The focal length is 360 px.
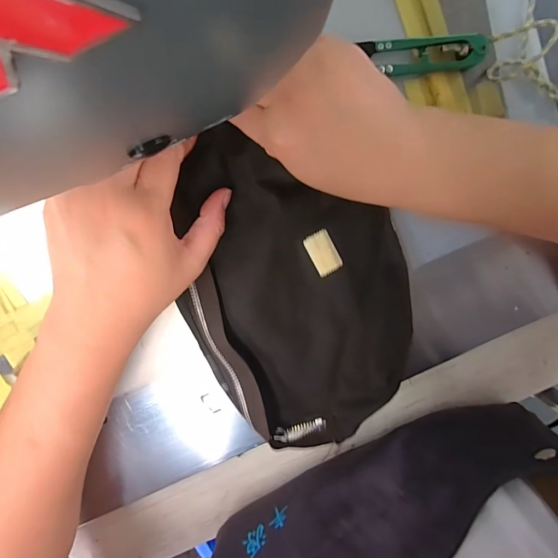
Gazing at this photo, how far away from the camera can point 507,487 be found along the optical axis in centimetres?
21.4

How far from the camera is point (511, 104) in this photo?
241mm

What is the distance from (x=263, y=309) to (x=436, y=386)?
0.166 meters

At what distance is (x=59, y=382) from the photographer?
0.200 metres

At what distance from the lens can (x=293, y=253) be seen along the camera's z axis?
0.250 metres

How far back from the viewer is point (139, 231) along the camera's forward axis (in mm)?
188

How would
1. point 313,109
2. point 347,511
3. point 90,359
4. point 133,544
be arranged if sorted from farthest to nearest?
1. point 133,544
2. point 347,511
3. point 90,359
4. point 313,109

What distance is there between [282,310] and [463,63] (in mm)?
202

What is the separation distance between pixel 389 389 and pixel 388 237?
0.109 metres

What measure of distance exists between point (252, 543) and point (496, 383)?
0.229 m

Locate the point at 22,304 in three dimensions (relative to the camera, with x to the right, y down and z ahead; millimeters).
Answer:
(-184, 18, 256)

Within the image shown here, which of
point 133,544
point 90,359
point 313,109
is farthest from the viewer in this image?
point 133,544

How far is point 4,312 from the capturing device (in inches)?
9.84

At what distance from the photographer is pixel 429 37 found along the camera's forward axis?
0.228m

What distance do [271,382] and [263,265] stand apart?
0.303 feet

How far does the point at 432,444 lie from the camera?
0.804 ft

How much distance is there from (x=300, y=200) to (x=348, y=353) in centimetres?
11.8

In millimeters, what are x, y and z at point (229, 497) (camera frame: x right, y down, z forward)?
(-43, 188, 307)

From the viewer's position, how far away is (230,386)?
0.265 meters

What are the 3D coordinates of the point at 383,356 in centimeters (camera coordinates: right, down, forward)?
(7.6, 5.6, 25.8)

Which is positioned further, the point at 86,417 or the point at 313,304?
the point at 313,304

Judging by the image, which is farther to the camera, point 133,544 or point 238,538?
point 133,544
